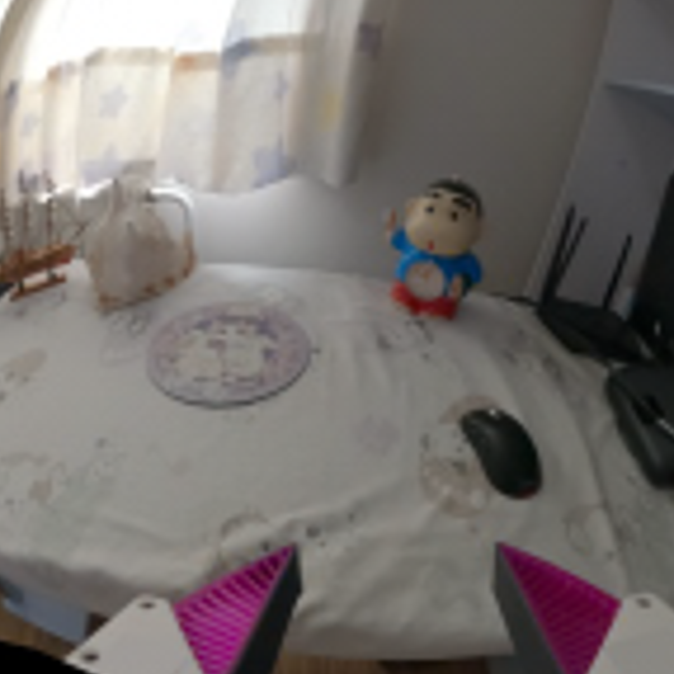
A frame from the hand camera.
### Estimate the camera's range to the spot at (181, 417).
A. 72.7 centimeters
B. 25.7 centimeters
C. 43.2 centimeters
C. 43.2 centimeters

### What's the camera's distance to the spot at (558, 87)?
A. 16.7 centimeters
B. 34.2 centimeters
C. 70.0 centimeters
C. 70.0 centimeters

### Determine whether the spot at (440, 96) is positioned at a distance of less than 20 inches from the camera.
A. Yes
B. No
B. No

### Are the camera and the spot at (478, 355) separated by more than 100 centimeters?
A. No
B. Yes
A. No

